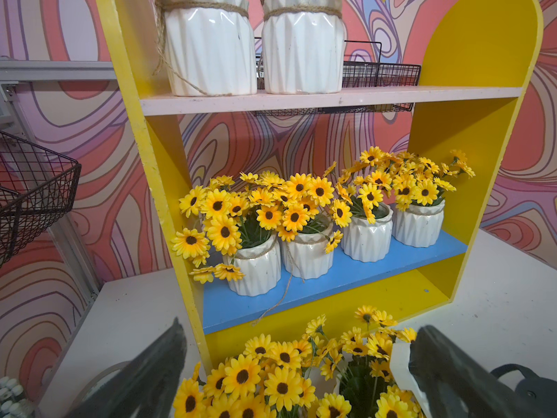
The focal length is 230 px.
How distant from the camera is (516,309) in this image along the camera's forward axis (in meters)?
0.451

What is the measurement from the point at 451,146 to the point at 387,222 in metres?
0.212

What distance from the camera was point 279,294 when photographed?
0.364 metres

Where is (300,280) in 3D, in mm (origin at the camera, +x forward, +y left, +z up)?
(382, -38, -109)

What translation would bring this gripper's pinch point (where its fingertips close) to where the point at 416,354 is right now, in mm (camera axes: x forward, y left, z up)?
(-5, -47, -6)

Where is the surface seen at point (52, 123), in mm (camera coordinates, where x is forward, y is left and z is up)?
(520, 458, 164)

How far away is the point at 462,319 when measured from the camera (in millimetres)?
447

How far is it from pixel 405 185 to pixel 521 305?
398 millimetres

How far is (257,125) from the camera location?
0.622m

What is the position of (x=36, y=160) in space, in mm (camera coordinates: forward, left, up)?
(519, 488, 93)

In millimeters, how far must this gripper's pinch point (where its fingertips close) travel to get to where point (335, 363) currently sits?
255

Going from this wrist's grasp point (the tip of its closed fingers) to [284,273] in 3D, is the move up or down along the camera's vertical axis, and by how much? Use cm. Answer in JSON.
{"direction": "down", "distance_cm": 5.3}

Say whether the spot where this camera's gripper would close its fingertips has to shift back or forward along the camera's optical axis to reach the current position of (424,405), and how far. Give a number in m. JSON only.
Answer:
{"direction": "forward", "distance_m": 0.105}

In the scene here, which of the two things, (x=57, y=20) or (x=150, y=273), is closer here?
(x=57, y=20)

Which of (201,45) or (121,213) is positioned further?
(121,213)

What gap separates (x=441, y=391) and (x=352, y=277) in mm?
314

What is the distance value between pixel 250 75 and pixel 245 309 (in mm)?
285

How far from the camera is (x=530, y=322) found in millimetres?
425

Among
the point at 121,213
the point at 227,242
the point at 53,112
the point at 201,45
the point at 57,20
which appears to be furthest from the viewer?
the point at 121,213

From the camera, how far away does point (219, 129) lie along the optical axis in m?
0.604

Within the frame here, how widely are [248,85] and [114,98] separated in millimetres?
438

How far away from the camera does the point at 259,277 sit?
347mm

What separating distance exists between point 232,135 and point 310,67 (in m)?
0.420

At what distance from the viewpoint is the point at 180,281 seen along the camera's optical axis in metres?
0.285

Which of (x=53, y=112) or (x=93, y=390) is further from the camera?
(x=53, y=112)

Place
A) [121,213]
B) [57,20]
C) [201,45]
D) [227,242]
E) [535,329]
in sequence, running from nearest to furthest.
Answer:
[201,45]
[227,242]
[535,329]
[57,20]
[121,213]

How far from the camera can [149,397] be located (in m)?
0.082
